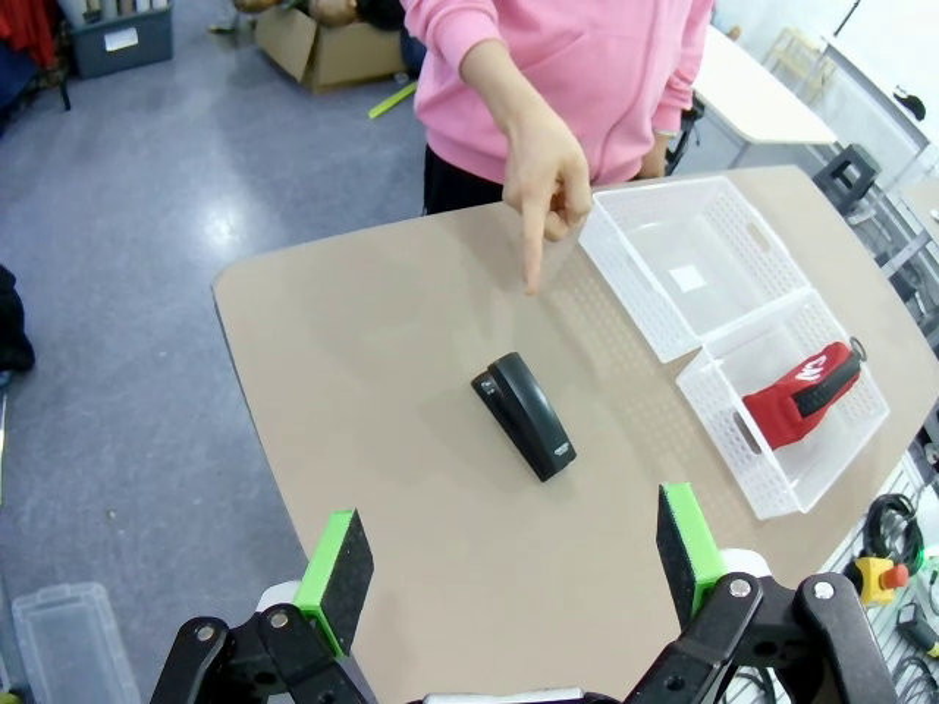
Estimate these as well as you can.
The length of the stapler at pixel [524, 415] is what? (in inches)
about 4.4in
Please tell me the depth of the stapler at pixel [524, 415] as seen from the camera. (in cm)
about 46.3cm
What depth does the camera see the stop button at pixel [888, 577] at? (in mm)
about 602mm
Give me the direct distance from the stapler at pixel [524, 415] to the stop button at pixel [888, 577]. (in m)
about 0.688m
